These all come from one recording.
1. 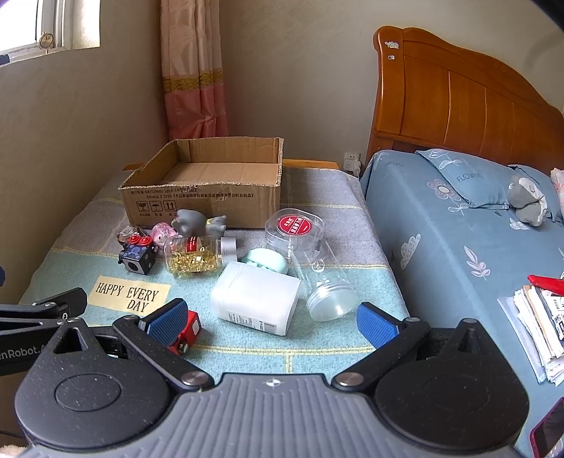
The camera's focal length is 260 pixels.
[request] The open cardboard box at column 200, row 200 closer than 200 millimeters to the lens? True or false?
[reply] False
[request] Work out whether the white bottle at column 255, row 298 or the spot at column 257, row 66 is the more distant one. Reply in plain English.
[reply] The spot at column 257, row 66 lies farther out.
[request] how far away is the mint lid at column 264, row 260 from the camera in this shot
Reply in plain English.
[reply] It's about 323 millimeters away.
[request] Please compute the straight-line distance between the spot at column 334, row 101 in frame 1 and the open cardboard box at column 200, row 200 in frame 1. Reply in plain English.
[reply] It comes to 1053 millimeters.
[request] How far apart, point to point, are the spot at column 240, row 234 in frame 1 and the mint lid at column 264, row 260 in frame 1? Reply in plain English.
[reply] roughly 89 millimeters
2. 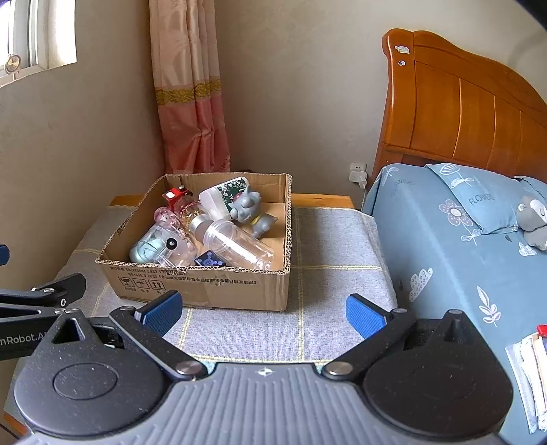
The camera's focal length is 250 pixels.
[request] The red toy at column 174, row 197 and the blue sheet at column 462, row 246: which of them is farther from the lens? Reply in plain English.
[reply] I think the blue sheet.
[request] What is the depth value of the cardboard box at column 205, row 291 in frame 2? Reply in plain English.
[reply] It's about 296 millimeters away.
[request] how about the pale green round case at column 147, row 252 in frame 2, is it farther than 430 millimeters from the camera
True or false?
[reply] False
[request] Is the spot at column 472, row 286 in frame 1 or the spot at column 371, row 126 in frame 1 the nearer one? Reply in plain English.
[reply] The spot at column 472, row 286 in frame 1 is the nearer one.
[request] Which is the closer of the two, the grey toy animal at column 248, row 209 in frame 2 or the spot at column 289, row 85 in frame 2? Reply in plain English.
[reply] Should be the grey toy animal at column 248, row 209 in frame 2.
